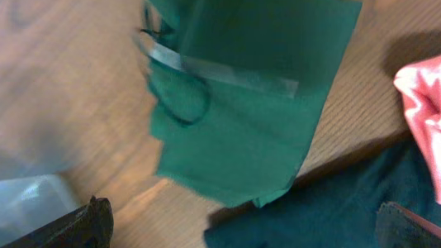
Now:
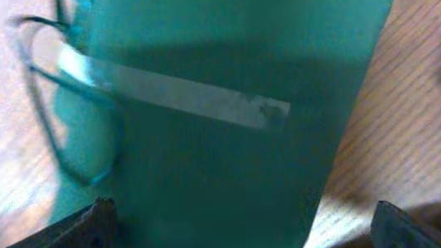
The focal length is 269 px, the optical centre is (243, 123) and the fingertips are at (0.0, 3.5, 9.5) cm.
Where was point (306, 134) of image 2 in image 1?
[305, 100]
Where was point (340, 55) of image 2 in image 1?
[326, 52]
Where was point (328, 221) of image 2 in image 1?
[317, 151]
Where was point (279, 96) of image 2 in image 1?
[292, 77]
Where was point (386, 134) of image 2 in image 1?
[351, 100]
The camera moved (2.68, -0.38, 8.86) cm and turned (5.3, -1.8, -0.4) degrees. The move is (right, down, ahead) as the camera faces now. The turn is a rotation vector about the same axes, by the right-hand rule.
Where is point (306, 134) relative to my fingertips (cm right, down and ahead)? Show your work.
Same point in image 1: (305, 100)
Lens distortion: small
With the camera's turn undone = (305, 100) rotated by (-5.3, 1.8, 0.4) degrees = (314, 125)
Parallax in y = 125 - 134 = -9 px, too small to triangulate
Estimated depth: about 13.5 cm
Right of the camera = (x - centre x) * depth / focal length = (306 - 243) * 13.5 / 269 = 3.2 cm
Down from the camera = (y - centre y) * depth / focal length = (134 - 123) * 13.5 / 269 = 0.6 cm
From the fingertips = (right, down, depth) - fingertips = (3.2, 0.6, 13.5) - (0.0, 3.5, 9.5) = (3.2, -2.9, 4.0) cm
Between the fingers? no
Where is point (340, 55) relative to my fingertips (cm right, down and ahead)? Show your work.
Same point in image 1: (326, 52)
Lens distortion: small
With the camera's turn undone = (326, 52) rotated by (-5.3, 1.8, 0.4) degrees = (334, 78)
Parallax in y = 78 - 55 = 23 px
Pixels from centre = 78 - 123 = -45 px
Depth = (focal length * move down - pixels from centre * move ahead) / parallax = (269 * (-0.38) - (-45) * 8.86) / 23 = (-102.22 - (-398.7)) / 23 = 296.48 / 23 = 12.9 cm
Right of the camera = (x - centre x) * depth / focal length = (340 - 243) * 12.9 / 269 = 4.7 cm
Down from the camera = (y - centre y) * depth / focal length = (55 - 123) * 12.9 / 269 = -3.3 cm
From the fingertips = (right, down, depth) - fingertips = (4.7, -3.3, 12.9) - (0.0, 3.5, 9.5) = (4.7, -6.8, 3.4) cm
Between the fingers? no
